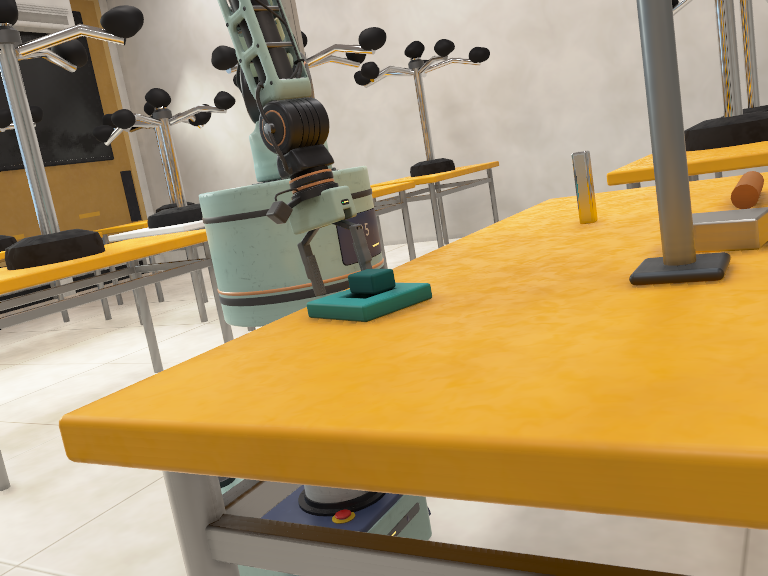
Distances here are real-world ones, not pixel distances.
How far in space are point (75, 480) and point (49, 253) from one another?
0.967 m

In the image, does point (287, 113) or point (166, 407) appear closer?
point (166, 407)

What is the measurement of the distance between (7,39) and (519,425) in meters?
3.188

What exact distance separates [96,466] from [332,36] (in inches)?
240.96

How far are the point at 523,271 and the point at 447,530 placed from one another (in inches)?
39.56

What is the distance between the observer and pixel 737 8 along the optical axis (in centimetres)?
592.6

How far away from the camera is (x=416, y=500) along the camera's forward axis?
158.4 cm

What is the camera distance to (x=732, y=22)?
310.5cm

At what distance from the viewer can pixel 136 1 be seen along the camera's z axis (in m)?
8.980

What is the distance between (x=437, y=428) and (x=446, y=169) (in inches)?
234.00

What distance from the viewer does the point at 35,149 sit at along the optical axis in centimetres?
309.0

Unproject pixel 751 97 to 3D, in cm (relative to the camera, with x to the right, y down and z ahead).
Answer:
(238.1, -123.4, 468.9)

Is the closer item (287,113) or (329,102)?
(287,113)

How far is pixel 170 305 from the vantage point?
6377 millimetres

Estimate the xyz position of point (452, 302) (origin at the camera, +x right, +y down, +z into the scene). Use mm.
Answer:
(86, 18, 908)

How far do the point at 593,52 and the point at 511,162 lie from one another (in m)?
1.249

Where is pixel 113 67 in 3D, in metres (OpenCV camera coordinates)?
(-3.459, -2.819, 9.255)

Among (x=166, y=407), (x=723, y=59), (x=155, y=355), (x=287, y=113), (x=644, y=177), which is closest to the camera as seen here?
(x=166, y=407)

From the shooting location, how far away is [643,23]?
788mm

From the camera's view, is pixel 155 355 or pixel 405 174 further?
pixel 405 174

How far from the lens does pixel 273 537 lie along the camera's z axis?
685mm

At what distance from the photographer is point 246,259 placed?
1329mm

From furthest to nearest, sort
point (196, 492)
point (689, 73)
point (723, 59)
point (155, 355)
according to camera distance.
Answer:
point (689, 73) → point (155, 355) → point (723, 59) → point (196, 492)
